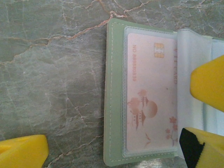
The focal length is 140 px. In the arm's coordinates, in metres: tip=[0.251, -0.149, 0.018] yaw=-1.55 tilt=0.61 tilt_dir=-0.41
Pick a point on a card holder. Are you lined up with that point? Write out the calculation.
Card holder: at (113, 105)
Going straight down, the gripper lands at: (111, 134)
Error right in the picture ≈ 0.001 m
Error up in the picture ≈ 0.020 m
Picture right, in the arm's axes = (cos(yaw), sin(yaw)) = (cos(-1.55), sin(-1.55)) = (0.021, -1.000)
Picture up, in the arm's axes = (-sin(yaw), cos(yaw)) = (1.000, 0.021)
Move = error right * picture right + error up * picture up = 0.001 * (0.021, -1.000) + 0.020 * (1.000, 0.021) = (0.020, -0.001) m
Target = tip + move = (0.251, -0.149) + (0.020, -0.001) = (0.271, -0.150) m
Distance to move = sqrt(0.020^2 + (-0.001)^2) = 0.02002 m
Lined up (within 0.02 m)? 0.02002 >= 0.02, so no
